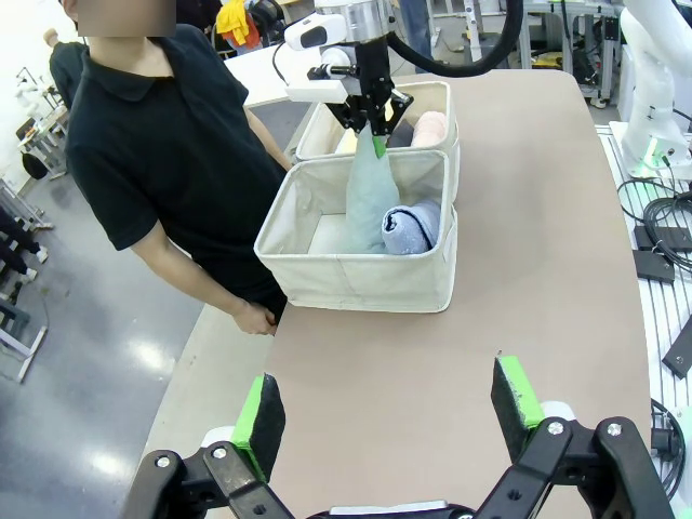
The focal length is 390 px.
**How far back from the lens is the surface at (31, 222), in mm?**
Around 3292 millimeters.

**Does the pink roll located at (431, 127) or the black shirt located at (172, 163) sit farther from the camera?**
The pink roll.

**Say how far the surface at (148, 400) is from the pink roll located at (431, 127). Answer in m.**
Around 1.78 meters.

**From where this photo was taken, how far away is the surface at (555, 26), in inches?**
Around 80 inches.

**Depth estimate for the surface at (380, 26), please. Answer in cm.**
Around 40 centimeters.

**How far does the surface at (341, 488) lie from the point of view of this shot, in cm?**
Around 47 centimeters.

